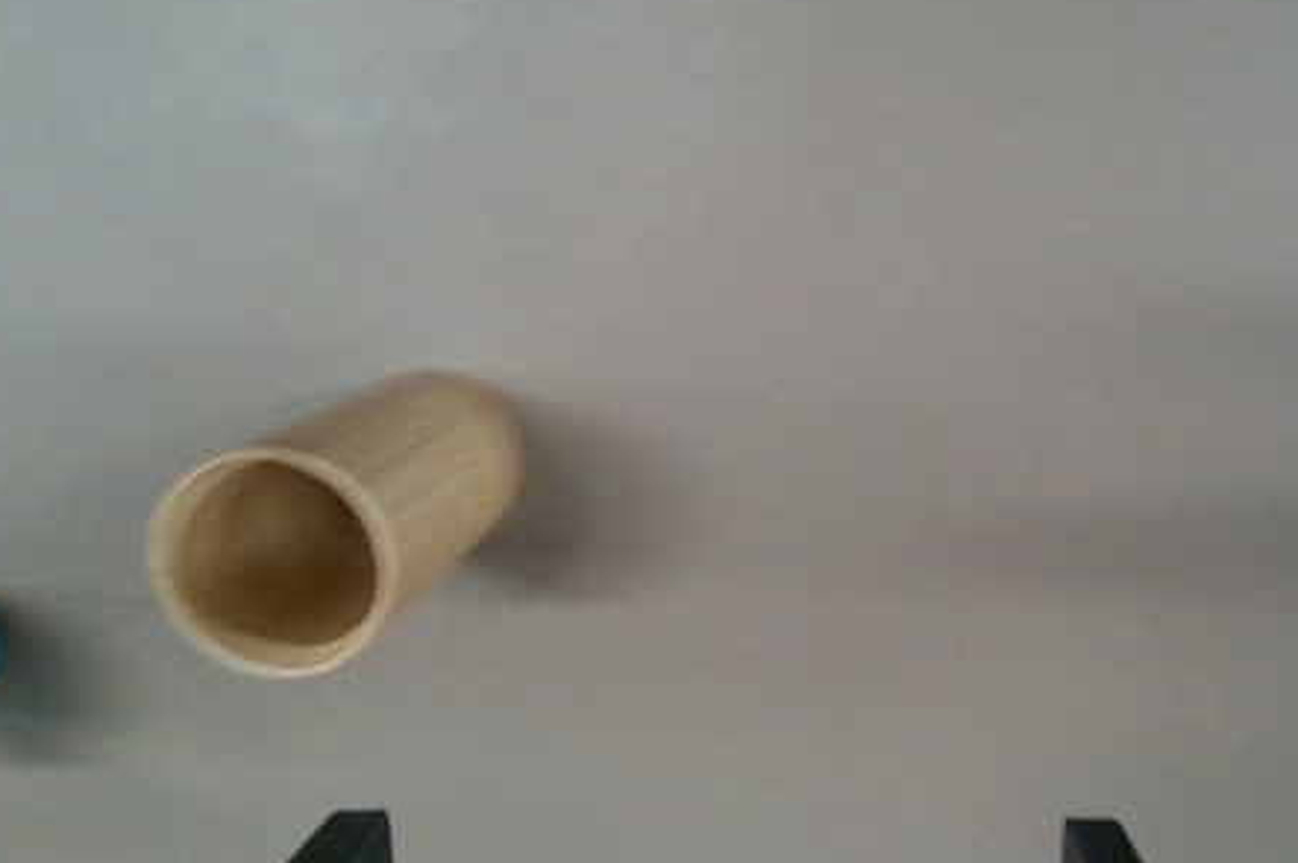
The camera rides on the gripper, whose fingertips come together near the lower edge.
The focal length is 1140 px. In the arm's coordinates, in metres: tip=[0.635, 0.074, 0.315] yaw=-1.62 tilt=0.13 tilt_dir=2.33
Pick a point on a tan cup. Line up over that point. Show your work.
Tan cup: pixel (321, 526)
Where the gripper would land: (851, 412)
Error right in the image ≈ -0.213 m
Error up in the image ≈ -0.041 m
Image right, in the arm's axes = (cos(yaw), sin(yaw)) = (cos(-1.62), sin(-1.62)) = (-0.049, -0.999)
Image up, in the arm's axes = (-sin(yaw), cos(yaw)) = (0.999, -0.049)
Move = error right · image right + error up · image up = -0.213 · (-0.049, -0.999) + (-0.041) · (0.999, -0.049) = (-0.031, 0.215) m
New position = tip + move = (0.635, 0.074) + (-0.031, 0.215) = (0.604, 0.289) m
Distance to move = √((-0.031)² + 0.215²) = 0.217 m
Lined up to begin with (within 0.02 m)? 0.217 ≥ 0.02, so no
